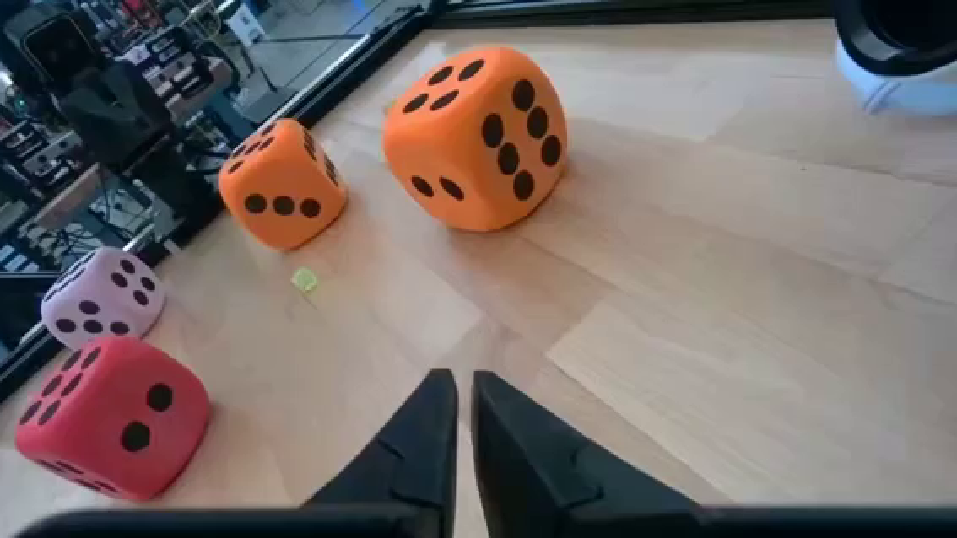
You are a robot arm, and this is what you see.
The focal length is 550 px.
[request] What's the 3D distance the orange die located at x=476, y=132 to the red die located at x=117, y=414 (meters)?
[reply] Straight line: 0.259 meters.
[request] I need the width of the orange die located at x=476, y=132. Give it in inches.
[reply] Close to 4.0 inches.
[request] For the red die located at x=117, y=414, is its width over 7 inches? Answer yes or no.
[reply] no
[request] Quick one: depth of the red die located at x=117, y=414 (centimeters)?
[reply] I'd say 31.9 centimeters.
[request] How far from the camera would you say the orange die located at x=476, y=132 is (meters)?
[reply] The camera is 0.283 meters from the orange die located at x=476, y=132.
